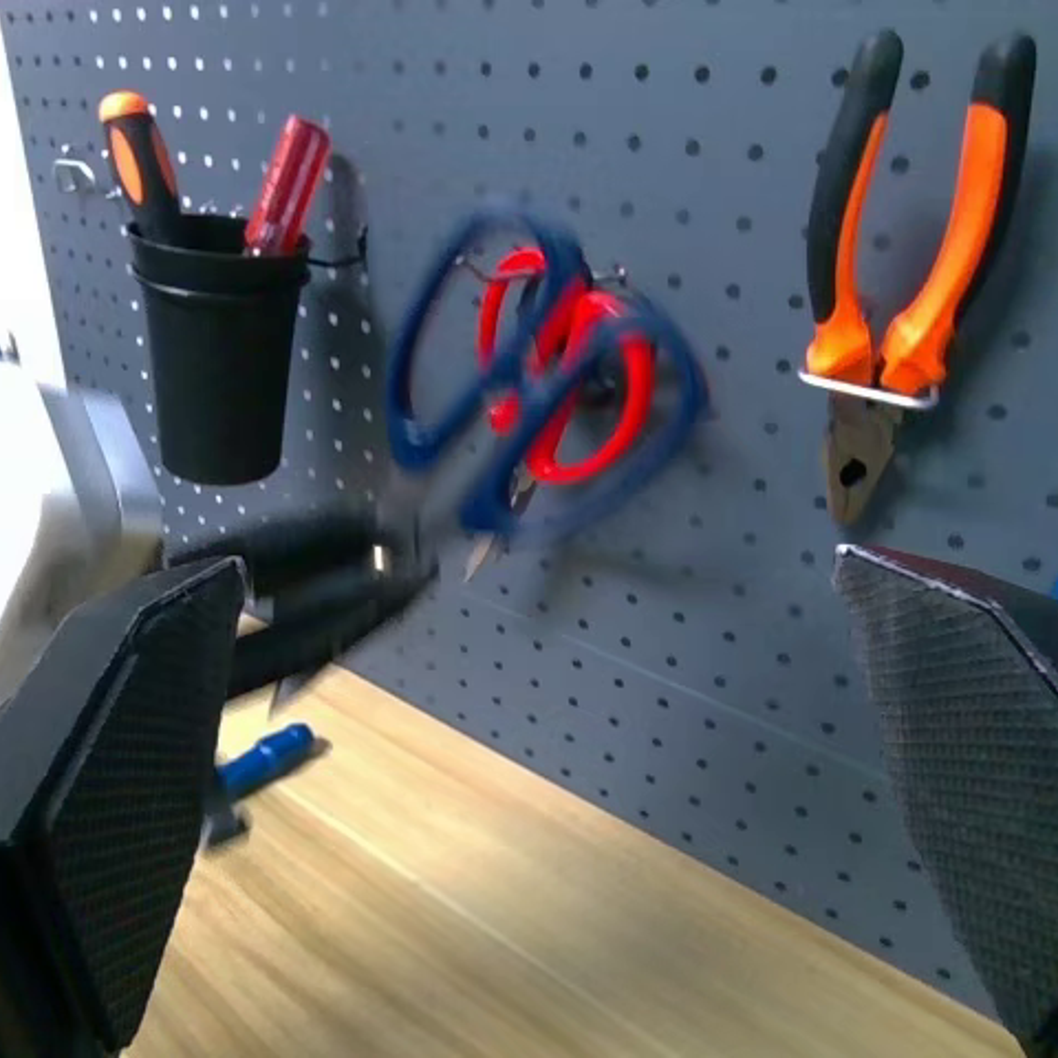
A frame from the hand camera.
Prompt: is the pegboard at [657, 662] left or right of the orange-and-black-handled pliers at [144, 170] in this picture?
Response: right

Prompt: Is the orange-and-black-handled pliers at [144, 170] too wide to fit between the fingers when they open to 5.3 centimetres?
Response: no

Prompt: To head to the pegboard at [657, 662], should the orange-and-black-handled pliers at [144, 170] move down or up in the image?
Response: down

